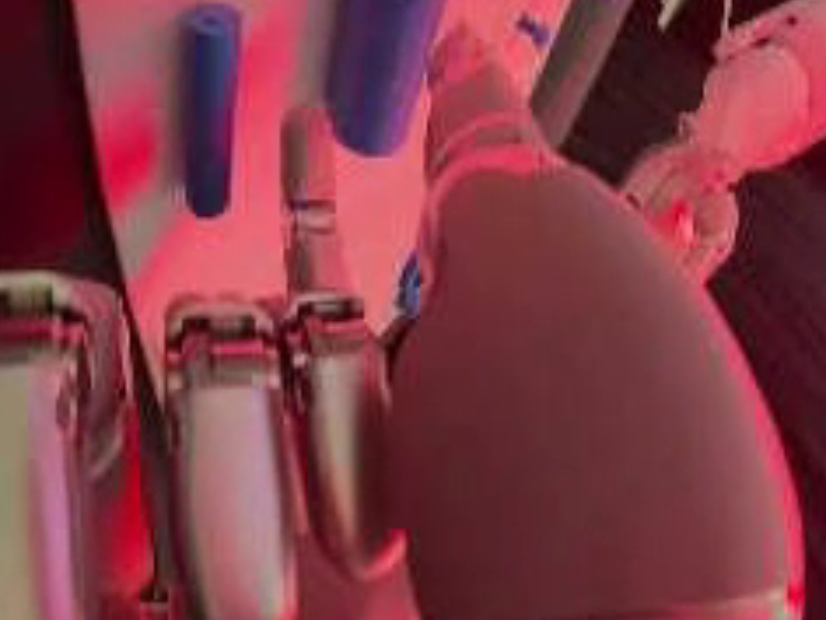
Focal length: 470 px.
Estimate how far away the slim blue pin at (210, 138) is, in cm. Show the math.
True size ≈ 4.8 cm
Edge pixels: (210, 5), (210, 218)
Size in the image = 218 - 5 = 213 px
Distance = focal length · true size / size in the image = 470 · 4.8 / 213 = 10.6 cm
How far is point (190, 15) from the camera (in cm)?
9.7
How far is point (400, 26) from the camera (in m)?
0.138
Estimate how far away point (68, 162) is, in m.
0.101
